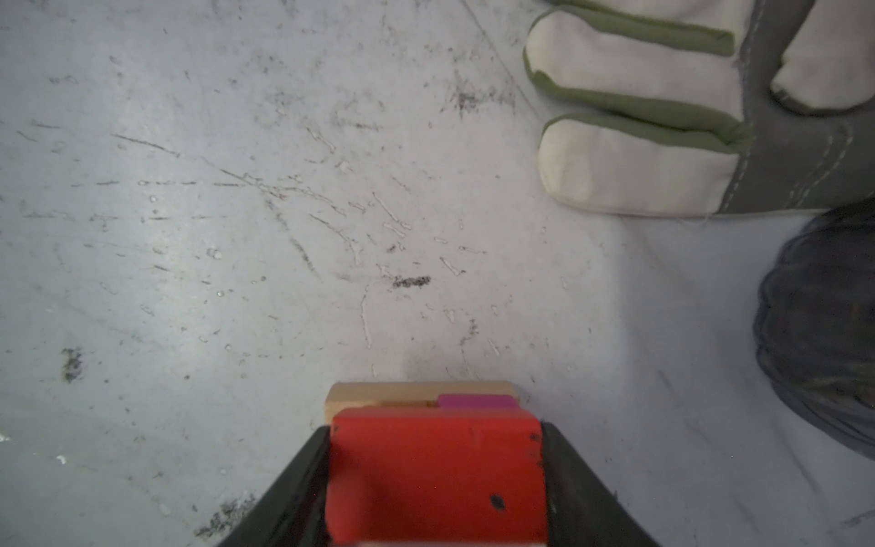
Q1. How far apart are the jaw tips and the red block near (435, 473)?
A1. The fingertips are 11 millimetres from the red block near (435, 473).

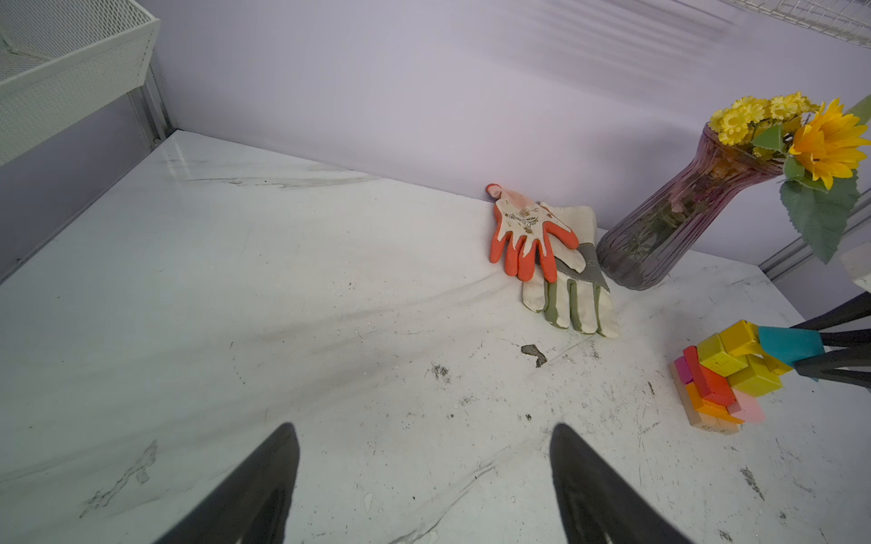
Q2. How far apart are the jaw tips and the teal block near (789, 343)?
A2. The fingertips are 415 millimetres from the teal block near (789, 343).

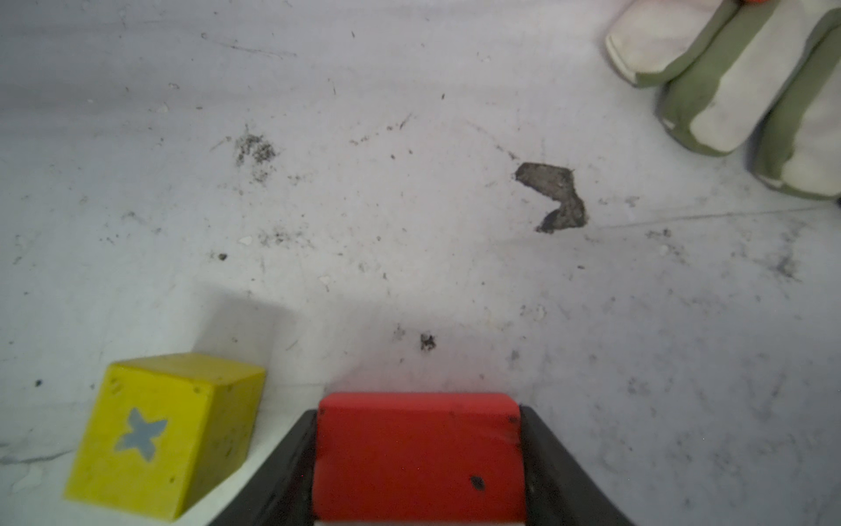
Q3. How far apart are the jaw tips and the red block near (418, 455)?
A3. The fingertips are 12 millimetres from the red block near (418, 455).

